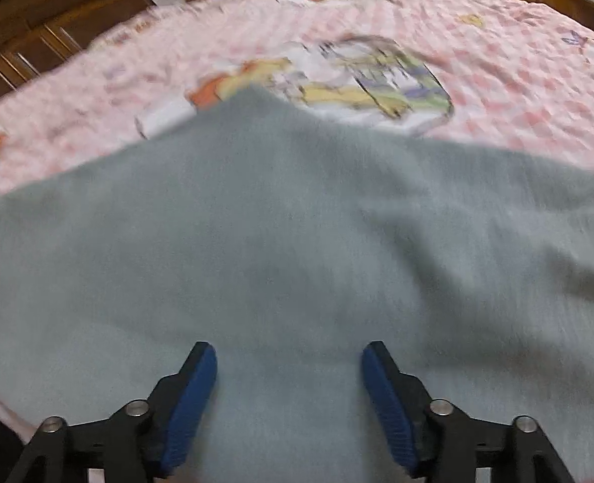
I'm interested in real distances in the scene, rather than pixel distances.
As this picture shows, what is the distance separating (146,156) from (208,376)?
14.9cm

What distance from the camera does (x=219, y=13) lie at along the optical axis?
2.146ft

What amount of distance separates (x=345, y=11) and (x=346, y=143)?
1.609ft

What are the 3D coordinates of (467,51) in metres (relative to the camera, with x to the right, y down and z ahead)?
(0.201, -0.230, 0.275)

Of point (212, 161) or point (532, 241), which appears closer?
point (532, 241)

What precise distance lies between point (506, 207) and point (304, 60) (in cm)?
32.0

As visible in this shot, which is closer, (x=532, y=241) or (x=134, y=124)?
(x=532, y=241)

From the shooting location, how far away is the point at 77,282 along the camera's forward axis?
151 millimetres

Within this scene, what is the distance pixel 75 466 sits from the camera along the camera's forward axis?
47 millimetres

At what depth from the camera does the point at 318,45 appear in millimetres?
362

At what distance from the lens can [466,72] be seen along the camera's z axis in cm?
26.1

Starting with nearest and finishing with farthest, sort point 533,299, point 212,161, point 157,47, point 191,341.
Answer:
point 533,299, point 191,341, point 212,161, point 157,47

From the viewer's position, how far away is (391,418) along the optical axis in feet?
0.254

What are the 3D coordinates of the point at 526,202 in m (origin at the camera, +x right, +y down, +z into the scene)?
(0.116, -0.023, 0.124)

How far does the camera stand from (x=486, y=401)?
0.085 metres

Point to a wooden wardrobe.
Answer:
[14,57]

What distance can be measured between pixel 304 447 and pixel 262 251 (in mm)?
83

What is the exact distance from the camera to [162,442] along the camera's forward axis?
0.060m
